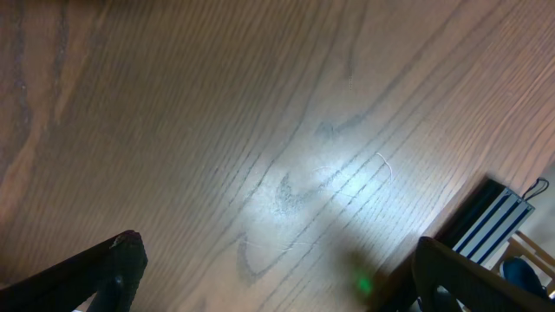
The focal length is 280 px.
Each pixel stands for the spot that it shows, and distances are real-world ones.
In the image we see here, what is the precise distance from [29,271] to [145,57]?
0.212m

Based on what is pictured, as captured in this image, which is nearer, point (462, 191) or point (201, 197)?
point (201, 197)

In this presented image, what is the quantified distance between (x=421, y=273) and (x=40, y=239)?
0.284 meters

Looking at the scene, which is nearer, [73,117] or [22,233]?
[73,117]

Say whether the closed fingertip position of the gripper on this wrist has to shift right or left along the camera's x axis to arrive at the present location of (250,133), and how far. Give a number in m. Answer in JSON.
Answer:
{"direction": "left", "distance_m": 0.021}

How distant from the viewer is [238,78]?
0.720ft

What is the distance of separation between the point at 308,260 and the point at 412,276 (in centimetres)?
13.7

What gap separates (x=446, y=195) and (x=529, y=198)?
0.120m

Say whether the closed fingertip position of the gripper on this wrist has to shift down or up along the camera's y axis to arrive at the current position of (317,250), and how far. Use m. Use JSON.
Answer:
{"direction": "down", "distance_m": 0.065}

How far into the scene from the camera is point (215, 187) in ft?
0.807

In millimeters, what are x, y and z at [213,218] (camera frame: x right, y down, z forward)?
(-56, 58, 256)

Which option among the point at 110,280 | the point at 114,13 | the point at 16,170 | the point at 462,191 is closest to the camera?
the point at 110,280

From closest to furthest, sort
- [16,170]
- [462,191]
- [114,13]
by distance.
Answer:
1. [114,13]
2. [16,170]
3. [462,191]

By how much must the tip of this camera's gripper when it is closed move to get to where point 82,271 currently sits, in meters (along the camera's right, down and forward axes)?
(-0.047, -0.006, -0.027)

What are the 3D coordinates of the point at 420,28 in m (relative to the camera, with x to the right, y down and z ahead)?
(0.121, -0.106, 0.232)

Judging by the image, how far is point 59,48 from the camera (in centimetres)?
19.1

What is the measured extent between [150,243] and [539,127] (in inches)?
15.99

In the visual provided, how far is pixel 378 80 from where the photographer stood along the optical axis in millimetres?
241

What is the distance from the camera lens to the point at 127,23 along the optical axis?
193mm

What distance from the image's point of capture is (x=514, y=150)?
0.971ft

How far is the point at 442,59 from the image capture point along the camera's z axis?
24.6cm

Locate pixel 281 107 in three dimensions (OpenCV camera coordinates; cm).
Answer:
(0.5, -4.0, 23.3)

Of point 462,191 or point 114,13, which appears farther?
point 462,191

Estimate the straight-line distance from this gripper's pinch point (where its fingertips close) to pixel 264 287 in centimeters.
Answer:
22.6

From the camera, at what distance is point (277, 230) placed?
27.3cm

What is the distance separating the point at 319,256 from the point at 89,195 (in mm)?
222

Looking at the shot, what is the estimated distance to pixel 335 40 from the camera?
0.223m
